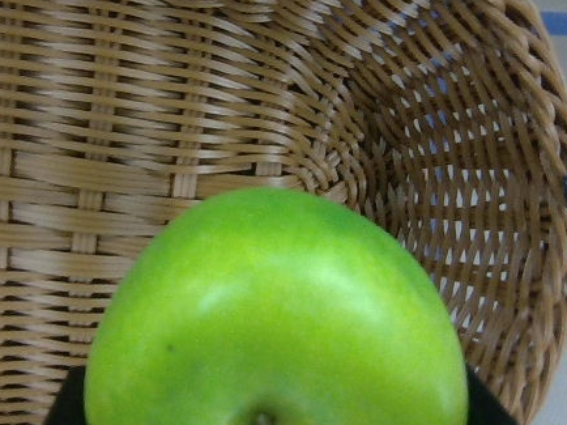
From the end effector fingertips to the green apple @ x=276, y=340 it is 1.8 in.
